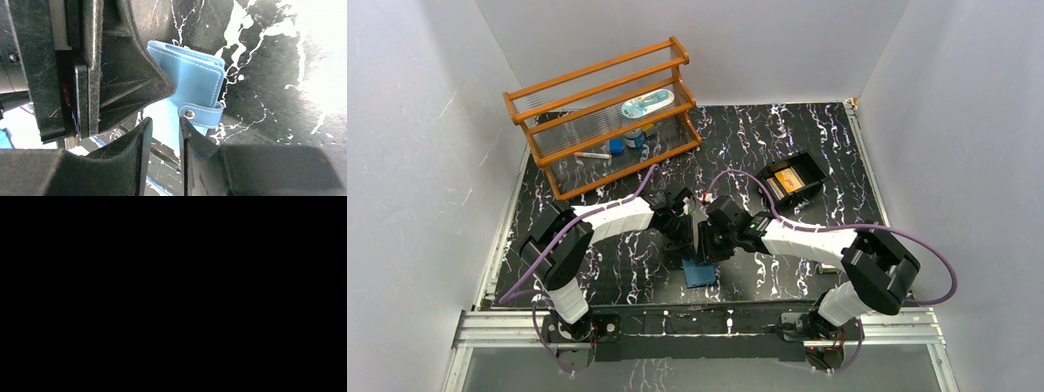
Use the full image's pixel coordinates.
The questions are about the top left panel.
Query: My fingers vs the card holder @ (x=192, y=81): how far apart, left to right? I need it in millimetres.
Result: right by 24 mm
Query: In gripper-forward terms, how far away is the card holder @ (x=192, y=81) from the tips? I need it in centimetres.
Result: 2.7 cm
